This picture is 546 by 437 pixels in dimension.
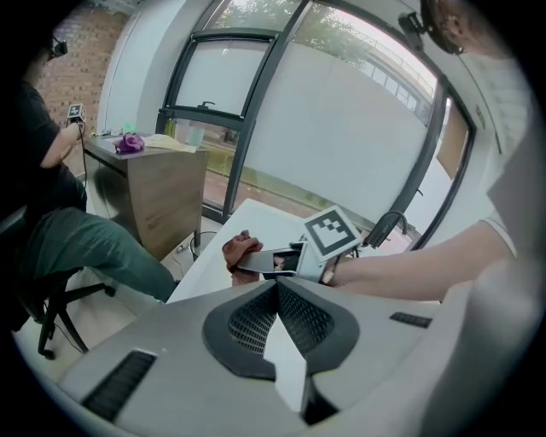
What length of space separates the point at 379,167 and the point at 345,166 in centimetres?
34.0

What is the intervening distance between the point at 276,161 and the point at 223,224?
80.9 cm

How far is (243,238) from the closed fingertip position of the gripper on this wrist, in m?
0.121

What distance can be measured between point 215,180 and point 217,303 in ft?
4.268

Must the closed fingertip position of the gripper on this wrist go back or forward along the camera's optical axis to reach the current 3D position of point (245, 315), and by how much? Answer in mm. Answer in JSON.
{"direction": "back", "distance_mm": 42}

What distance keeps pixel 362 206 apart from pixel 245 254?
1.289 meters

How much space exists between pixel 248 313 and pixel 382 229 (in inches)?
37.24

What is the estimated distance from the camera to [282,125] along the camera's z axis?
87.8cm

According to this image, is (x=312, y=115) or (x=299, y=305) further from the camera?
(x=312, y=115)

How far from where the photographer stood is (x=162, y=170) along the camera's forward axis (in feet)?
1.278

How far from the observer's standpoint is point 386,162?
884 mm

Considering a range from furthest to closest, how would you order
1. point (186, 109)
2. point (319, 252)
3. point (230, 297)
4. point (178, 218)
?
point (186, 109), point (178, 218), point (319, 252), point (230, 297)

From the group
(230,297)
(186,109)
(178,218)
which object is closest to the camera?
(230,297)

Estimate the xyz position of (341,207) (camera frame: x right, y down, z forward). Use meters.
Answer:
(0.637, -0.095, 1.143)

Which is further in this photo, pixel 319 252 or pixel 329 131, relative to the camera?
pixel 329 131

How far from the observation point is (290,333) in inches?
3.50

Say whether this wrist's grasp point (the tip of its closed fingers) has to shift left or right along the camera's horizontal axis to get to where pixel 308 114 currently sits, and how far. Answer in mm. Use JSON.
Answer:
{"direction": "right", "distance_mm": 251}

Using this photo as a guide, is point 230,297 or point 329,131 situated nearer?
point 230,297

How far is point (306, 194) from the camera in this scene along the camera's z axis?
1.123 meters

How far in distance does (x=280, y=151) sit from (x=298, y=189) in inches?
13.89

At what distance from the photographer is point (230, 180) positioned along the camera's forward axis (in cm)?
105.5

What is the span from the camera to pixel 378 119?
730 millimetres

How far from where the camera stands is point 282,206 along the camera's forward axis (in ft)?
3.970

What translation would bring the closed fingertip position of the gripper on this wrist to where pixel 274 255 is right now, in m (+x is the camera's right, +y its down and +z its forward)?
(-0.008, -0.002, 0.062)

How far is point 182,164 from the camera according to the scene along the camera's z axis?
479 mm

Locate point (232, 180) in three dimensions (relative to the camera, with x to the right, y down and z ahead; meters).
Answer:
(-0.358, -0.320, 1.054)

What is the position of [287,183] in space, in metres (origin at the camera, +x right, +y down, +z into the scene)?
(0.117, -0.302, 1.096)
